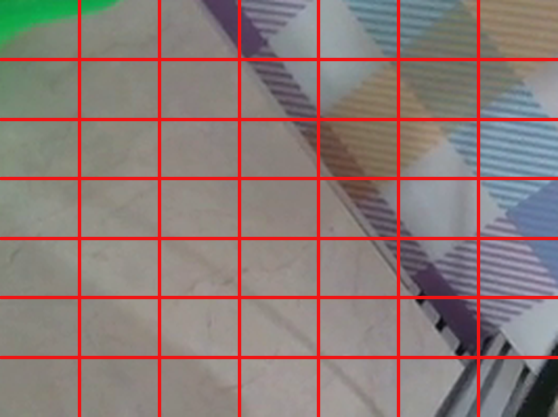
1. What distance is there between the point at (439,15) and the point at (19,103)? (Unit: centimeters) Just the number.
36.5
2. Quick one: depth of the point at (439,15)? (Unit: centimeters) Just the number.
70.9
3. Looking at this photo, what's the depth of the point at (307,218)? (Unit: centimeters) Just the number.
65.5
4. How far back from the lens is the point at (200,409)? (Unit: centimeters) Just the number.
47.8
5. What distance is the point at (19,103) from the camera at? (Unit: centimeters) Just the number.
51.6
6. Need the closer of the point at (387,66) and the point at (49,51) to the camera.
point at (49,51)
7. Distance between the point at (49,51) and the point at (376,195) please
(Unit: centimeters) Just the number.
34.3
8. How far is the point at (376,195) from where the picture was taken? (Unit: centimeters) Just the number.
78.8
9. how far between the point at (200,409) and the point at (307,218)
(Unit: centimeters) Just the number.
21.6
